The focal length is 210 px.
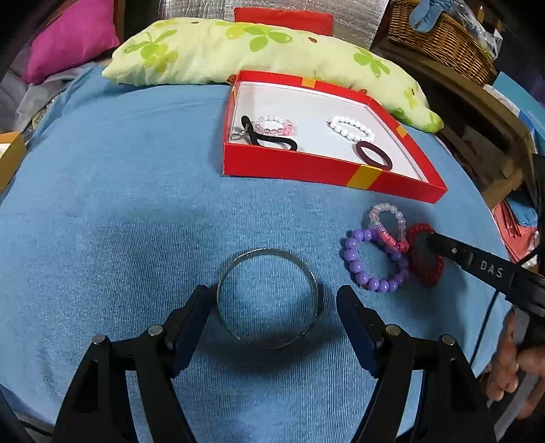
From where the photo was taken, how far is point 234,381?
3.76 inches

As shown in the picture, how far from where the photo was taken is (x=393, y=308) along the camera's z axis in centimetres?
13.0

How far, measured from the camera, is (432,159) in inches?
11.96

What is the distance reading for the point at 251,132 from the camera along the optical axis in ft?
0.612

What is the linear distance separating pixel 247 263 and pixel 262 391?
0.264 feet

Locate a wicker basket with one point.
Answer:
(442,38)

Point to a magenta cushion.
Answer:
[68, 38]

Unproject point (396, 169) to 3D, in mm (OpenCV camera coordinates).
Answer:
(159, -82, 225)

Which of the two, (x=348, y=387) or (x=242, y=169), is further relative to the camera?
(x=242, y=169)

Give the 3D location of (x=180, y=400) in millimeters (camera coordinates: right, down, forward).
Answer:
(-53, 96, 83)

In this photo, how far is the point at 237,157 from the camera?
15.2 centimetres

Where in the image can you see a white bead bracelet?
(351, 128)

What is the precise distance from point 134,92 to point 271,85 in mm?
264

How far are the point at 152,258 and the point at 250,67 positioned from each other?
1.129 feet

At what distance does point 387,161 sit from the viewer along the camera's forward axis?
8.77 inches

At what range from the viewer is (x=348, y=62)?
277mm

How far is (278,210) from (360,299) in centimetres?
8.9

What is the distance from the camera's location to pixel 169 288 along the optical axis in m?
0.115

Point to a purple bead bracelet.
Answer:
(372,261)

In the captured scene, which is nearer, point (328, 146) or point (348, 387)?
point (348, 387)

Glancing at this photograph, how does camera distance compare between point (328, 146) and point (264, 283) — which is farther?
point (328, 146)

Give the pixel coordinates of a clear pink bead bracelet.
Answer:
(388,218)

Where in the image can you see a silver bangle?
(267, 300)
